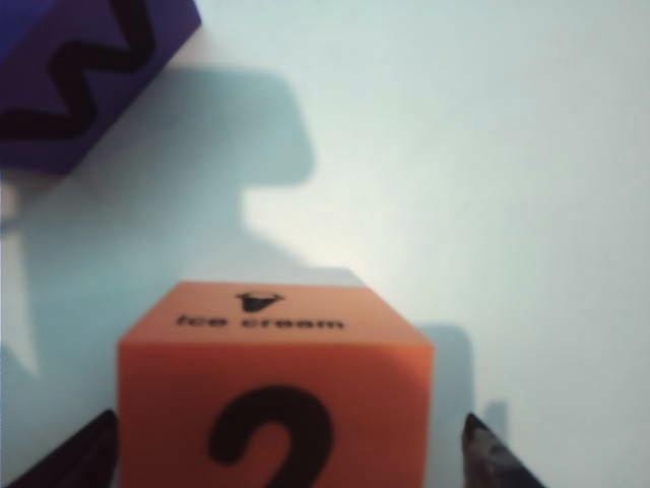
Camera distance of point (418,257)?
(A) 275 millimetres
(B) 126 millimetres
(B)
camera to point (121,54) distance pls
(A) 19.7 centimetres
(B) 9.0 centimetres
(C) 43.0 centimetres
(B)
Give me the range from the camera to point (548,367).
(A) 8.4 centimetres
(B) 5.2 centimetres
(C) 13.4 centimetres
(C)
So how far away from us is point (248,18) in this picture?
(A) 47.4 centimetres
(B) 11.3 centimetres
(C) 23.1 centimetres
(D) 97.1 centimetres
(B)
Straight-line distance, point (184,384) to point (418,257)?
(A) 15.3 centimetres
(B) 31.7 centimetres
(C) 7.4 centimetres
(C)
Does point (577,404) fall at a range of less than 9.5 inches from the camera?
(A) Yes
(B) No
(A)
